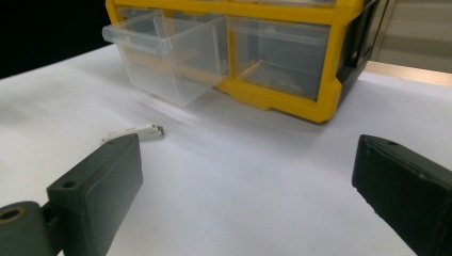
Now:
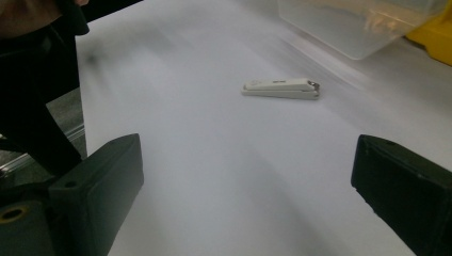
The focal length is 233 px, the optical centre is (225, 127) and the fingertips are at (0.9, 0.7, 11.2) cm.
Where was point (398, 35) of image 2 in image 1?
[209, 87]
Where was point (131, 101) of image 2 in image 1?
out of view
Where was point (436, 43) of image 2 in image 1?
[234, 91]
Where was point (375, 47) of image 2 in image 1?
[195, 95]
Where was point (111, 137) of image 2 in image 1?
out of view
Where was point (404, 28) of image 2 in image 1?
[211, 82]
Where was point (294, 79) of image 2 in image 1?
[142, 125]
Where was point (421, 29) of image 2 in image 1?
[223, 83]
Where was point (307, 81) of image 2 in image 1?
[151, 125]
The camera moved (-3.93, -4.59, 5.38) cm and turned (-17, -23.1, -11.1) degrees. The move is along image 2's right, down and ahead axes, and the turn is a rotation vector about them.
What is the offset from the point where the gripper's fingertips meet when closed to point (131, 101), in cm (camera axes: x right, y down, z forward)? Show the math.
In image 1: out of view, so can't triangulate
Depth ≈ 26.0 cm
Right of the camera = (x − centre x) × depth ÷ focal length = (131 − 225) × 26.0 ÷ 233 = -10.5 cm
Down from the camera = (y − centre y) × depth ÷ focal length = (101 − 127) × 26.0 ÷ 233 = -2.9 cm
Offset = (right, down, depth) − fingertips = (-10.5, -2.9, 26.0) − (0.9, 0.7, 11.2) = (-11.4, -3.6, 14.8) cm
Between the fingers? no
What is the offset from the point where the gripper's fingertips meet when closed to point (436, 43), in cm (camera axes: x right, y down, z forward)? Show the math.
In image 1: (234, 91)
Lens distortion: small
With the camera's turn undone = (234, 91) rotated by (17, 23.1, 11.1) degrees = (358, 18)
Shift in x = 358 − 436 = -78 px
Pixels from centre = 358 − 225 = 133 px
Depth = (focal length × move right − pixels from centre × move ahead) ÷ shift = (233 × (-3.93) − 133 × 5.38) ÷ (-78) = (-915.69 − 715.54) ÷ (-78) = -1631.23 ÷ (-78) = 20.9 cm
Right of the camera ≈ 19.1 cm
Down from the camera ≈ -7.7 cm
Offset = (right, down, depth) − fingertips = (19.1, -7.7, 20.9) − (0.9, 0.7, 11.2) = (18.2, -8.4, 9.7) cm
Between the fingers? no
